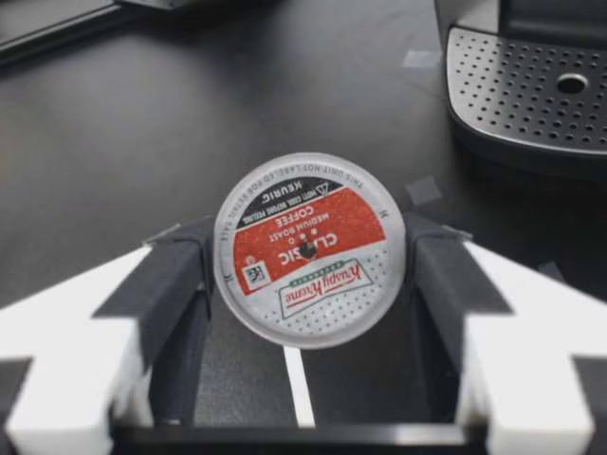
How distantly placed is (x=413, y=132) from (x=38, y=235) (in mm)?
294

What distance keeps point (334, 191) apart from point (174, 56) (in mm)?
491

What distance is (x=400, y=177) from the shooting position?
41.6 cm

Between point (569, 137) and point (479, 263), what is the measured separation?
313 millimetres

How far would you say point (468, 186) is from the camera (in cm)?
39.8

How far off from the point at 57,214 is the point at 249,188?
396 millimetres

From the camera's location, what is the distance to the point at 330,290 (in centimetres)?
11.9

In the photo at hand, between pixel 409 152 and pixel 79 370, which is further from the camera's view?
pixel 409 152

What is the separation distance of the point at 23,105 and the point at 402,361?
1.464 ft

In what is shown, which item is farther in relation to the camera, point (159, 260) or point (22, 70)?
point (22, 70)

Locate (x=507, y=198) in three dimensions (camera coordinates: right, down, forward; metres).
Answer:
(0.133, -0.024, 0.385)

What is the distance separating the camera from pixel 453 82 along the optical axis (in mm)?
410

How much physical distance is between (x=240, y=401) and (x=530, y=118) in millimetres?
246

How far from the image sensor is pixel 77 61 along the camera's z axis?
1.972 feet

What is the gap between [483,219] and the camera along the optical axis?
1.245ft

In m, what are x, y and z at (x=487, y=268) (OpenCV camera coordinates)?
(0.027, 0.005, 0.087)

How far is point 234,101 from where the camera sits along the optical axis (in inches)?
19.93

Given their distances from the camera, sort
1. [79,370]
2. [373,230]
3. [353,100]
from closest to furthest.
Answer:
[79,370] → [373,230] → [353,100]

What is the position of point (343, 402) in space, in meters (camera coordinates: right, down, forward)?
(0.024, 0.090, 0.329)

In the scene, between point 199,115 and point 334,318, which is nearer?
point 334,318

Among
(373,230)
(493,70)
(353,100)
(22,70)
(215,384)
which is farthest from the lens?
(22,70)

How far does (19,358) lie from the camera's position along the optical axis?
0.065 m

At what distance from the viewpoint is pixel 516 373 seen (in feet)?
0.200
